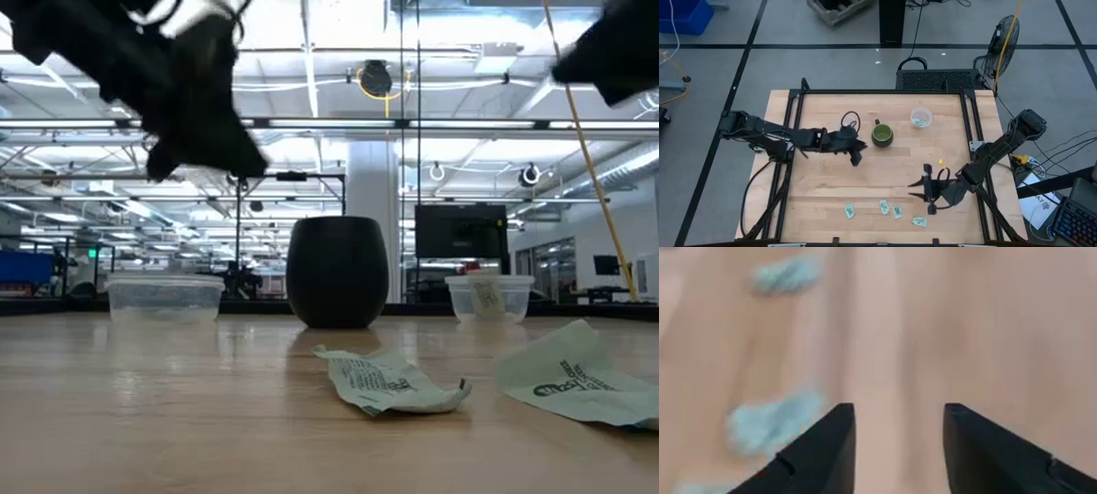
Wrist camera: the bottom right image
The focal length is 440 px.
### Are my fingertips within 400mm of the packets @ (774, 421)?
yes

